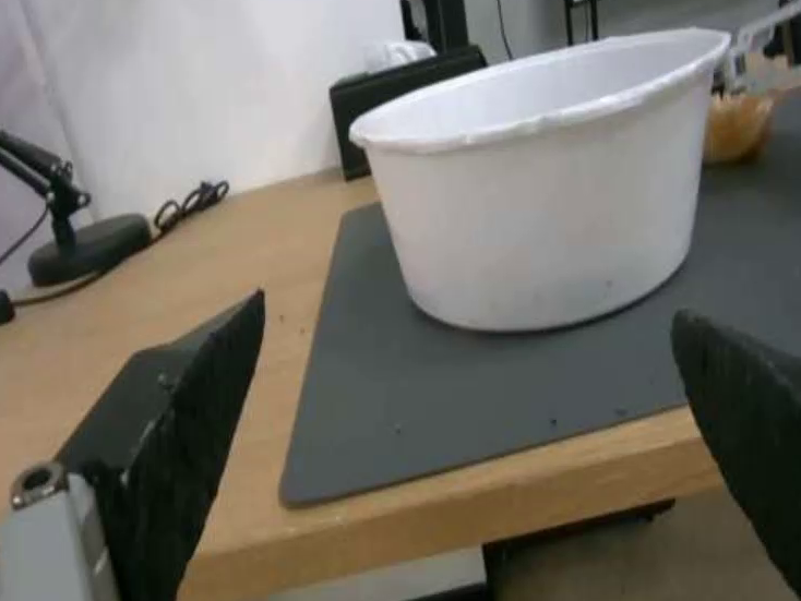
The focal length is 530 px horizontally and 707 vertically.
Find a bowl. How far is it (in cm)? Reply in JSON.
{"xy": [546, 204], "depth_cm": 26.0}
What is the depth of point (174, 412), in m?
0.089
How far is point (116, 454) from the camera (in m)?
0.078
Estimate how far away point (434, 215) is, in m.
0.287
